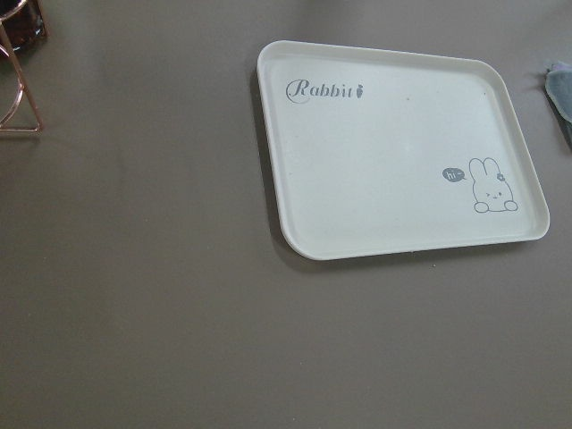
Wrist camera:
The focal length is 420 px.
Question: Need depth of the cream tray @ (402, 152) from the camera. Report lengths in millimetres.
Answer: 425 mm.

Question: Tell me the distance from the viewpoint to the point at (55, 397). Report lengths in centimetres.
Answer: 27.0 cm.

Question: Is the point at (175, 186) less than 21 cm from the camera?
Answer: No.

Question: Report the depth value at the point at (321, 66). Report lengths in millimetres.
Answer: 426 mm.

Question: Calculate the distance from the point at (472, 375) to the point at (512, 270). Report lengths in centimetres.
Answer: 12.1 cm.

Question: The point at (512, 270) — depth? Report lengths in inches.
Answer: 16.7 in.

